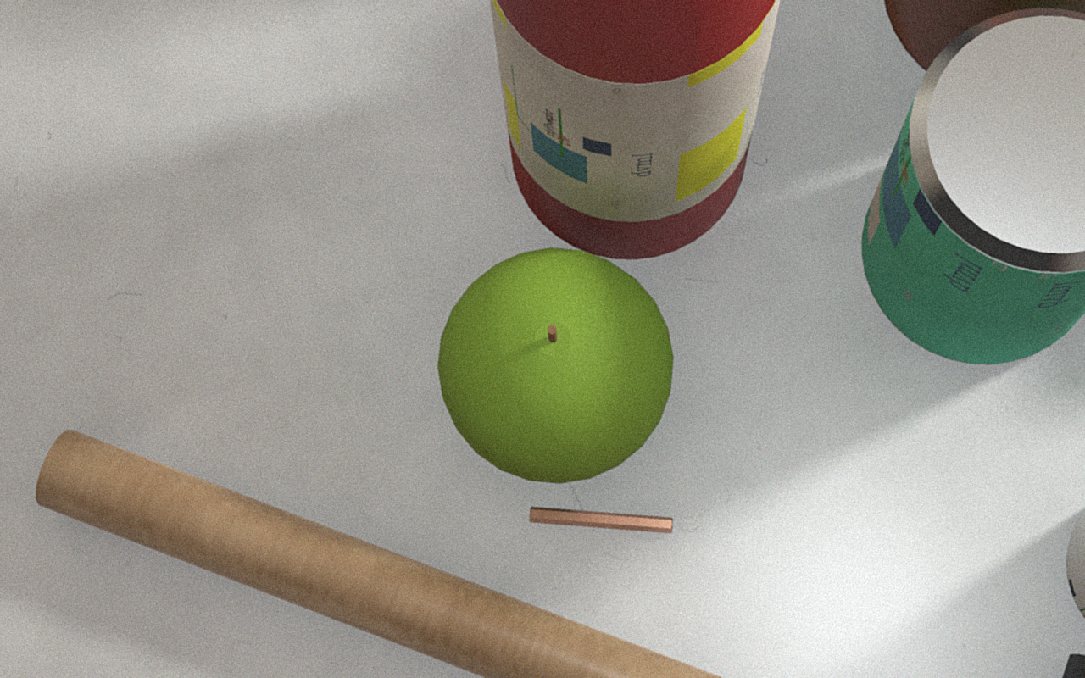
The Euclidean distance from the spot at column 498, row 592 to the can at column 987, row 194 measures 18.7 cm.
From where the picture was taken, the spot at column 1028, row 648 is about 59.5 cm away.
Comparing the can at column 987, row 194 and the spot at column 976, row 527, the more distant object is the spot at column 976, row 527.
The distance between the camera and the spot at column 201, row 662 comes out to 60.2 cm.
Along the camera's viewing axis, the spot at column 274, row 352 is 62.5 cm out.
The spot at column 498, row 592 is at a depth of 59.0 cm.
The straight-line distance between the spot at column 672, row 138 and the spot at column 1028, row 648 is 19.7 cm.
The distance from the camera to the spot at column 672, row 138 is 52.5 cm.
